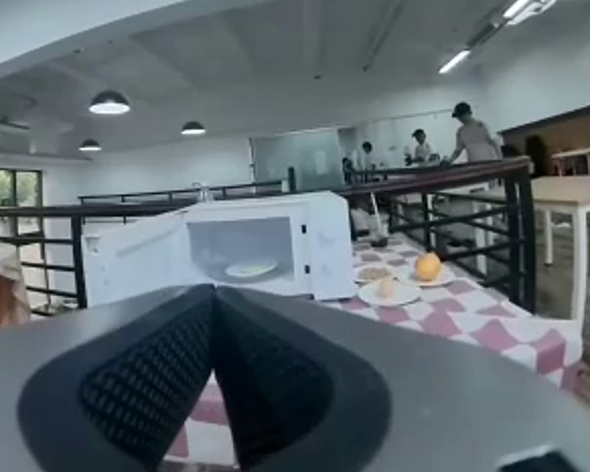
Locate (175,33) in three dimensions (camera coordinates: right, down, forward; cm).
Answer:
(-142.8, -247.1, 300.2)

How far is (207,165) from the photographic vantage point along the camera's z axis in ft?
16.95

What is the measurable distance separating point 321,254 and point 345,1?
3513 millimetres

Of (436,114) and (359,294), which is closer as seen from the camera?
(359,294)

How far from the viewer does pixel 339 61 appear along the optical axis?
4.43 meters

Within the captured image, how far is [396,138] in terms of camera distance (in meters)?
5.08

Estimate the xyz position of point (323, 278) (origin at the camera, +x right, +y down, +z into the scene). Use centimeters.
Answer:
(6.9, 10.4, 79.5)

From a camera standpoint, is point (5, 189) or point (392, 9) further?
point (5, 189)

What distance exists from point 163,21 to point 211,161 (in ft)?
12.37

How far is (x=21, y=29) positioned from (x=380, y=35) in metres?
4.39

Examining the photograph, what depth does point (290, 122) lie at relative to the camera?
503.5 cm

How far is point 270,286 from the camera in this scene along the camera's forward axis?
0.84 meters

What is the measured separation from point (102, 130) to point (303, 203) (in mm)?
5959

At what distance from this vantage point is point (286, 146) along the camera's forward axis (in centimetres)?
528.5

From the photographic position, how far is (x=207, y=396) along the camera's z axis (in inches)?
18.52

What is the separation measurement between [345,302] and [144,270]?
47.5cm

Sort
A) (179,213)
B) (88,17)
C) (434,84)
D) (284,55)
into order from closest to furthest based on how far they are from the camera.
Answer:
(179,213), (88,17), (284,55), (434,84)

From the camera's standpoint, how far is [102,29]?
4.474 ft

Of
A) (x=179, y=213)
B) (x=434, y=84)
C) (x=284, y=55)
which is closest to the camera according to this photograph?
(x=179, y=213)

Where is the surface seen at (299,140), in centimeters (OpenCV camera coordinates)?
(11.0, -164.0, 526.8)

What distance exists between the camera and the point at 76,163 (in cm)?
510.5

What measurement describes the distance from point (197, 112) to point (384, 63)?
11.256 ft

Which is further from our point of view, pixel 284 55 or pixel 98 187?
pixel 98 187
